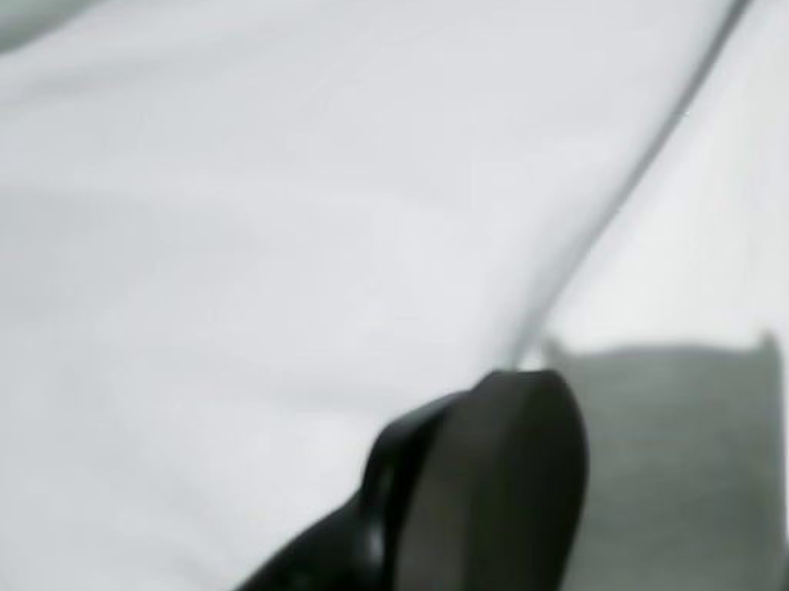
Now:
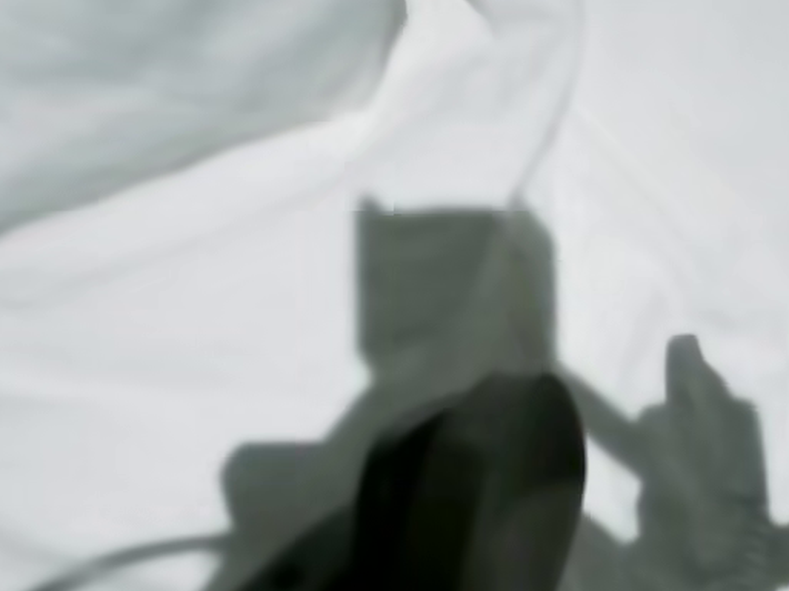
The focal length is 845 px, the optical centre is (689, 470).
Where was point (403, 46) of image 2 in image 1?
out of view
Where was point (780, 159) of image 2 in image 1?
out of view
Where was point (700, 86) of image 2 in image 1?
out of view
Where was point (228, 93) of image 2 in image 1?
out of view
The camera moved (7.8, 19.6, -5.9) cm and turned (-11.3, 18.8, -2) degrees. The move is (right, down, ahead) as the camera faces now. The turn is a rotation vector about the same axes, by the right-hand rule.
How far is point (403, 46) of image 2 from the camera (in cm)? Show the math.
Match in image 1: out of view, so can't triangulate
Depth by eye ≈ 19.0 cm
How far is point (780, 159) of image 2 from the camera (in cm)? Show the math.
Match in image 1: out of view, so can't triangulate
Depth by eye ≈ 23.6 cm
